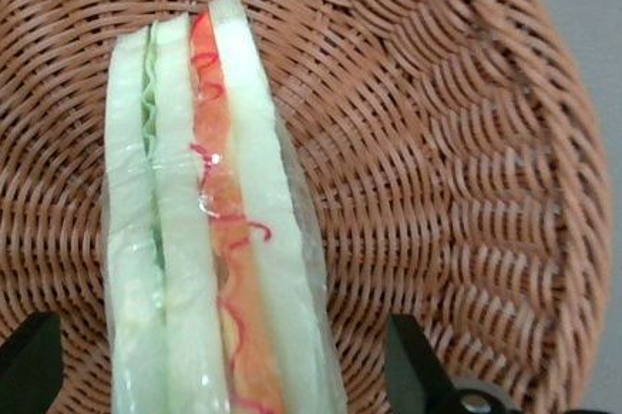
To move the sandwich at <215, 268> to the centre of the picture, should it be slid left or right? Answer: Right
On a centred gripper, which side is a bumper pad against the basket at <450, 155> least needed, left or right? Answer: Left
